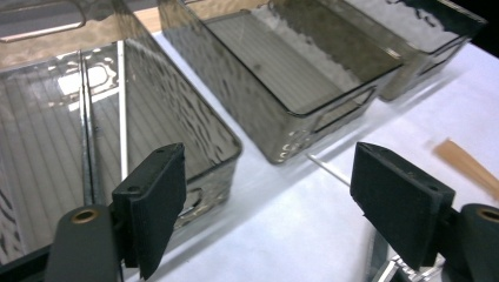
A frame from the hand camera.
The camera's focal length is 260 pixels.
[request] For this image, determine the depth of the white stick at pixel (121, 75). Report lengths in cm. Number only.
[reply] 28.9
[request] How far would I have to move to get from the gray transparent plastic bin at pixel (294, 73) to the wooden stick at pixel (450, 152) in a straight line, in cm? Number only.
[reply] 19.9
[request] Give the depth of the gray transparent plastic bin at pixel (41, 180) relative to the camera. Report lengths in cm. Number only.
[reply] 21.3
